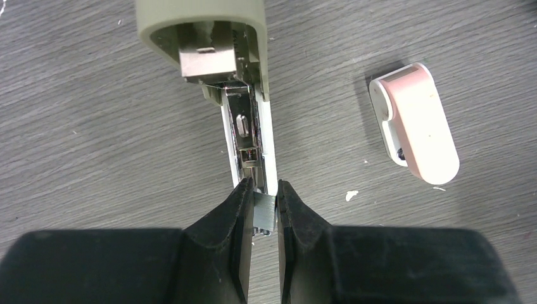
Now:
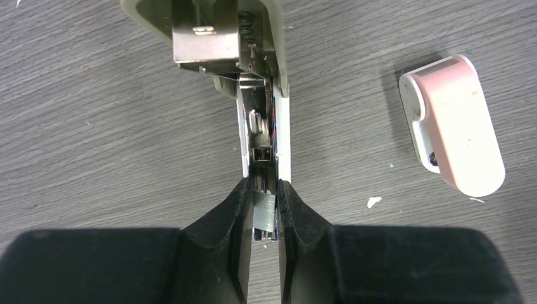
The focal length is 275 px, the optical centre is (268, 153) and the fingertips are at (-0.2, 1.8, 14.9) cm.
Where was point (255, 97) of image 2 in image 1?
[240, 103]
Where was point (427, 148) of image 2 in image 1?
[396, 145]
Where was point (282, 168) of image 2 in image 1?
[268, 167]
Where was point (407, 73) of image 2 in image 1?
[376, 79]
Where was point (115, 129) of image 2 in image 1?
[103, 137]
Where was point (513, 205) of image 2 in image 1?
[468, 191]
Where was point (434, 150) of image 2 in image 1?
[402, 146]
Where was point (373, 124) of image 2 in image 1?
[348, 125]
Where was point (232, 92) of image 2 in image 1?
[218, 99]
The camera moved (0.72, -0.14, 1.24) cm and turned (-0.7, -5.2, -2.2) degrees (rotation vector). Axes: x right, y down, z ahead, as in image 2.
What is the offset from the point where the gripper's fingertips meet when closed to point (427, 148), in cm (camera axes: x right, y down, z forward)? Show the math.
In image 1: (396, 145)
Lens distortion: small
Without the rotation = (396, 145) rotated by (0.7, 5.2, 2.2) degrees = (428, 147)
Parallax in x = 428 - 427 = 1 px, too small to triangulate
Estimated depth ≈ 15.5 cm
Right of the camera = (x - centre x) × depth / focal length = (427 - 268) × 15.5 / 275 = 9.0 cm
Down from the camera = (y - centre y) × depth / focal length = (148 - 153) × 15.5 / 275 = -0.3 cm
From the fingertips = (right, down, depth) - fingertips = (9.0, -0.3, 15.5) - (-0.2, 1.8, 14.9) = (9.2, -2.1, 0.6) cm
Between the fingers? no
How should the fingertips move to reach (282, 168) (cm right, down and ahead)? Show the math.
In image 1: (268, 167)
Lens distortion: small, but there's too little parallax to triangulate reliably
Estimated depth ≈ 15.4 cm
Right of the camera = (x - centre x) × depth / focal length = (282 - 268) × 15.4 / 275 = 0.8 cm
Down from the camera = (y - centre y) × depth / focal length = (168 - 153) × 15.4 / 275 = 0.8 cm
From the fingertips = (right, down, depth) - fingertips = (0.8, 0.8, 15.4) - (-0.2, 1.8, 14.9) = (1.0, -1.0, 0.5) cm
Between the fingers? maybe
